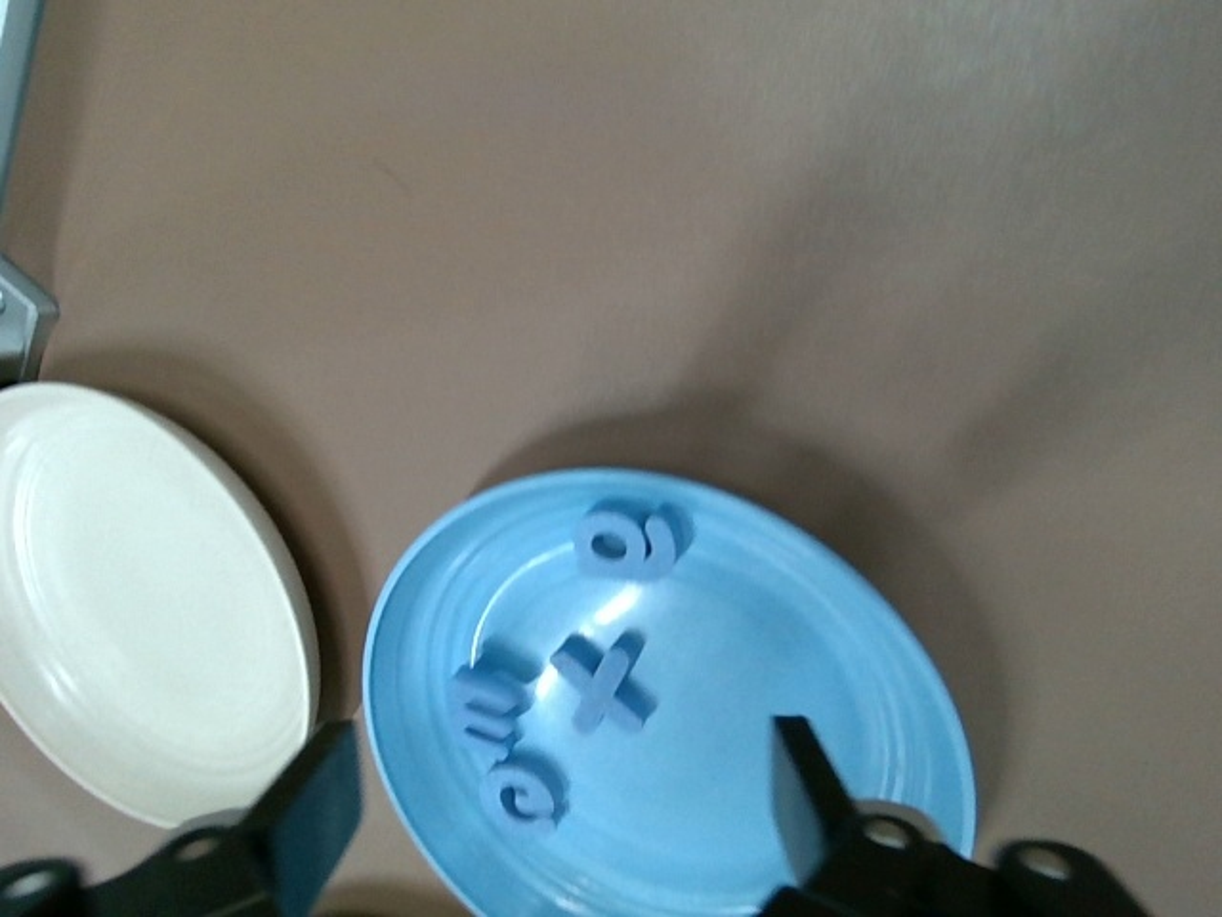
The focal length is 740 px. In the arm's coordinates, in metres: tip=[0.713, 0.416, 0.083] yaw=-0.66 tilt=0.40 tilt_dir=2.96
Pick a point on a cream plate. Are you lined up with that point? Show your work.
Cream plate: pixel (136, 595)
Spot straight below the gripper: (658, 593)
Error right in the image ~ -0.234 m
Error up in the image ~ -0.040 m
Image right, in the arm's axes = (cos(yaw), sin(yaw)) = (cos(-0.66), sin(-0.66)) = (0.790, -0.613)
Image up, in the arm's axes = (-sin(yaw), cos(yaw)) = (0.613, 0.790)
Move = error right * image right + error up * image up = -0.234 * (0.790, -0.613) + (-0.040) * (0.613, 0.790) = (-0.209, 0.112) m
Goal = tip + move = (0.713, 0.416) + (-0.209, 0.112) = (0.504, 0.528) m
Distance to move = sqrt((-0.209)**2 + 0.112**2) = 0.237 m
Lined up (within 0.02 m)? 0.237 >= 0.02, so no
